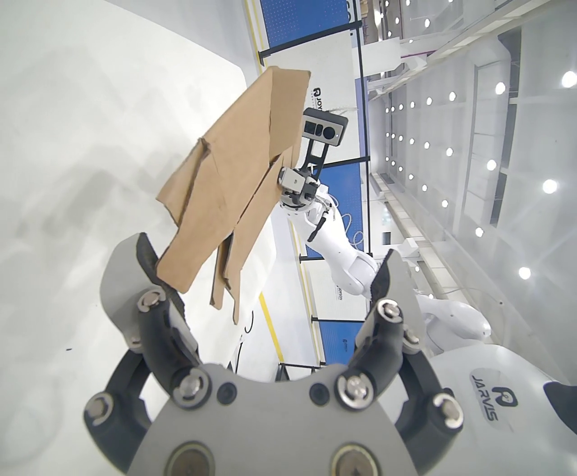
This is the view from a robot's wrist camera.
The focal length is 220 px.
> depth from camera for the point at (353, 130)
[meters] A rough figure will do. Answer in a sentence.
The point at (353, 130) sits 2.6 m from the camera.
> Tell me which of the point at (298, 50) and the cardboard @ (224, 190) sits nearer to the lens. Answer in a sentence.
Of the point at (298, 50) and the cardboard @ (224, 190), the one in front from the camera's view is the cardboard @ (224, 190).
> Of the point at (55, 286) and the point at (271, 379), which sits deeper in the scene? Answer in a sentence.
Comparing how far the point at (55, 286) and the point at (271, 379) are from the camera, the farther is the point at (271, 379).
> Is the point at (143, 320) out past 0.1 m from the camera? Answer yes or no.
no
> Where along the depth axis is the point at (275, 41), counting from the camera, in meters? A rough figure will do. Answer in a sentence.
In camera coordinates, the point at (275, 41) has a depth of 2.4 m.
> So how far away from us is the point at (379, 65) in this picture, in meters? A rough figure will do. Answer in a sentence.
The distance between the lens and the point at (379, 65) is 3.6 m.
